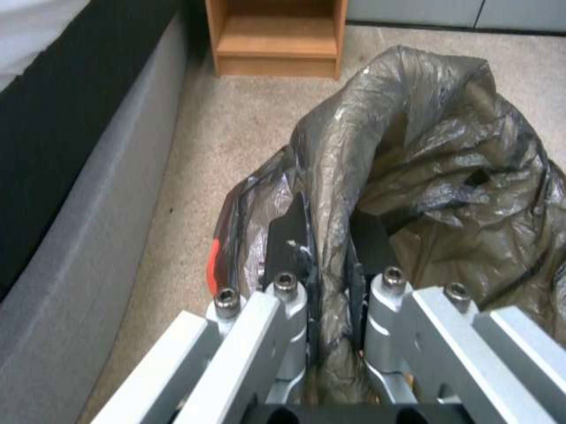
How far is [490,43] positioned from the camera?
3.466 feet

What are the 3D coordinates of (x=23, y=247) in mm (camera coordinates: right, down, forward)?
(-308, 29, 339)

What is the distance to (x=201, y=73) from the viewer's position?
933mm

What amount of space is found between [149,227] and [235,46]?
515 mm

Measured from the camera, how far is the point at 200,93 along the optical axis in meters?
0.88

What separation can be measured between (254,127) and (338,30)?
343mm

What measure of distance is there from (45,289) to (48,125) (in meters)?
0.15

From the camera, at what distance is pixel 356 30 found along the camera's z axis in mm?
1101

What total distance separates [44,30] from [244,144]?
47.1 centimetres

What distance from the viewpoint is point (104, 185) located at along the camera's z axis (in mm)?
451

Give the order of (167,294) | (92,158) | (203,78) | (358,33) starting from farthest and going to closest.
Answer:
(358,33) > (203,78) > (167,294) > (92,158)

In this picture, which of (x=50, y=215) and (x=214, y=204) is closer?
(x=50, y=215)

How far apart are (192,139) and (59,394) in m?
0.51

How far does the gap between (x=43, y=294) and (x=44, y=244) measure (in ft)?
0.16

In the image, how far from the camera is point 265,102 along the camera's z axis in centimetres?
86.0

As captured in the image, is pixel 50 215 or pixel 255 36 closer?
pixel 50 215

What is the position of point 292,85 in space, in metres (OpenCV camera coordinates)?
(0.031, -0.303, 0.903)

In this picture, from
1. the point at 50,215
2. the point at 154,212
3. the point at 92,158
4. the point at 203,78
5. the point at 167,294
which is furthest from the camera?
the point at 203,78

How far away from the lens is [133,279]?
1.805 ft

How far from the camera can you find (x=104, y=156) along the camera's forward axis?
466 millimetres

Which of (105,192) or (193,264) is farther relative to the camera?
(193,264)

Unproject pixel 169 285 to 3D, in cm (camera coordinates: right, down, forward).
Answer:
(-21.8, 10.3, 55.8)

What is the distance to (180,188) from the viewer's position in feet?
2.25
